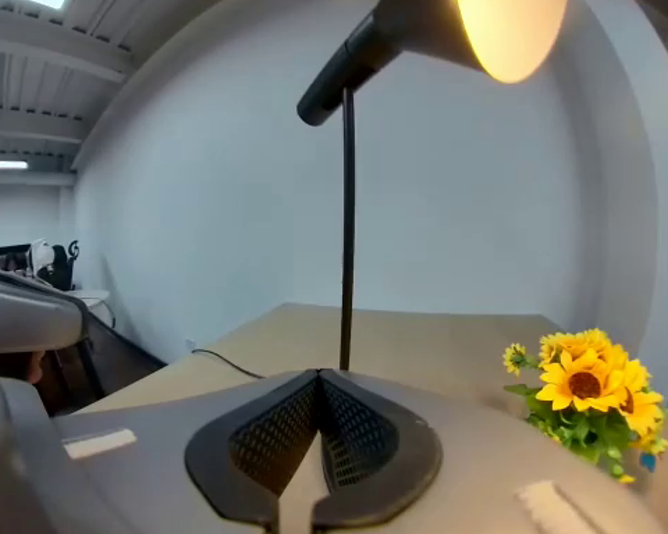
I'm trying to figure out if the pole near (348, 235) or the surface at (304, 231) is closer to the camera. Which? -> the pole near (348, 235)
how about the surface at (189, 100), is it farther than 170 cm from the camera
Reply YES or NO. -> NO
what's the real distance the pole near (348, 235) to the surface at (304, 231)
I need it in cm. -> 60 cm
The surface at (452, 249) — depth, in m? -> 0.64 m
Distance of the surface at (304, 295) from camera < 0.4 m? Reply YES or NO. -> NO
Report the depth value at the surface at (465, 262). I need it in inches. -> 25 in
